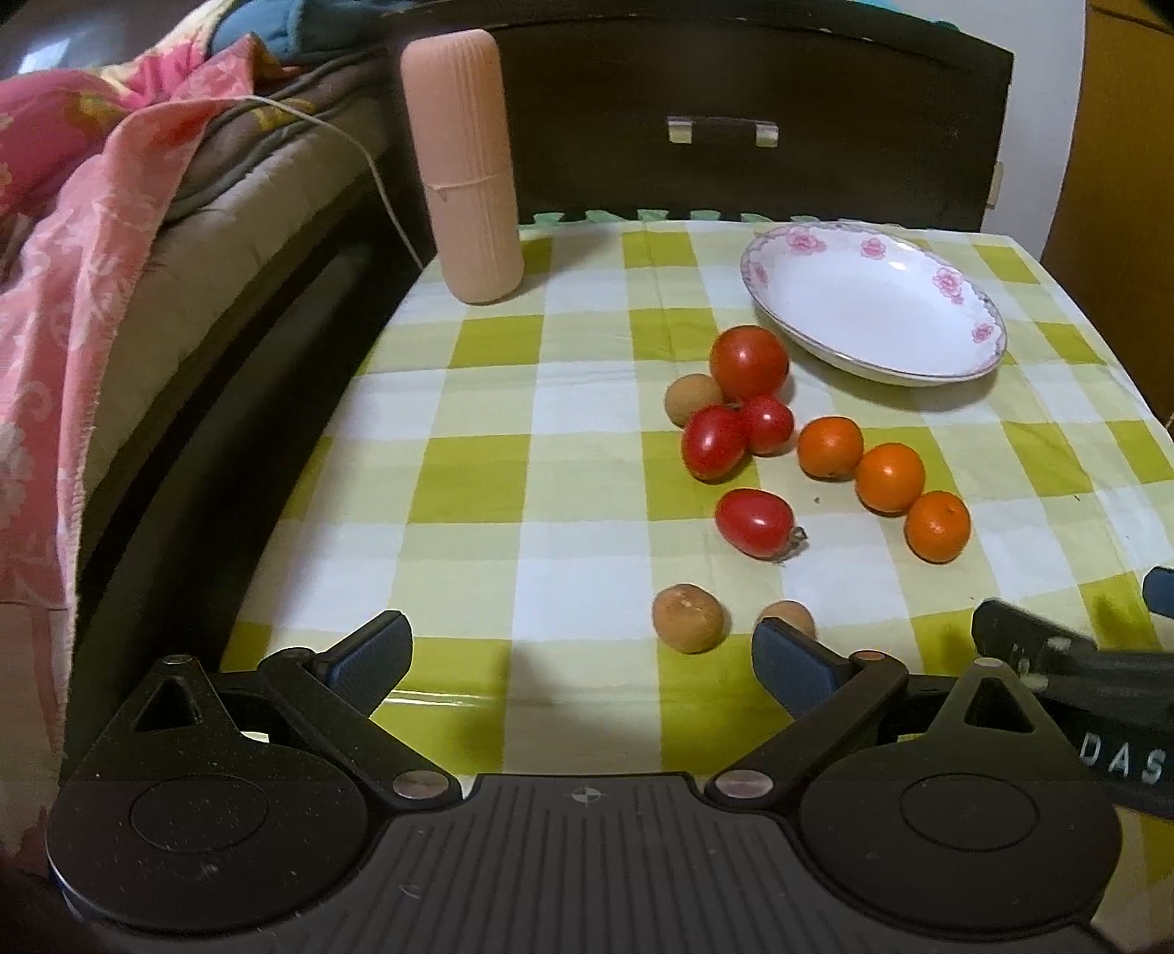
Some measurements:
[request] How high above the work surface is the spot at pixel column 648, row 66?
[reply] 5.6 in
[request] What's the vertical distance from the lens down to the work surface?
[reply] 7.8 in
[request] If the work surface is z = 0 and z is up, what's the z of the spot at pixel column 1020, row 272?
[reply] 0.9 in
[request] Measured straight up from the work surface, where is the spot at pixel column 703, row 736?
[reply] 0.0 in
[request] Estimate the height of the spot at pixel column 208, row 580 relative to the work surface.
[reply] 0.7 in
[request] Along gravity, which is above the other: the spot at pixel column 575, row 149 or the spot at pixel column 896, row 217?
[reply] the spot at pixel column 575, row 149
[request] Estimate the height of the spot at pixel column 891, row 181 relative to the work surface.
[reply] 2.4 in
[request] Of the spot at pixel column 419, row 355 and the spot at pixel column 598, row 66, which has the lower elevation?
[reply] the spot at pixel column 419, row 355
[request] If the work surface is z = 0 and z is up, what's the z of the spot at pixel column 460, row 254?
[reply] 1.7 in
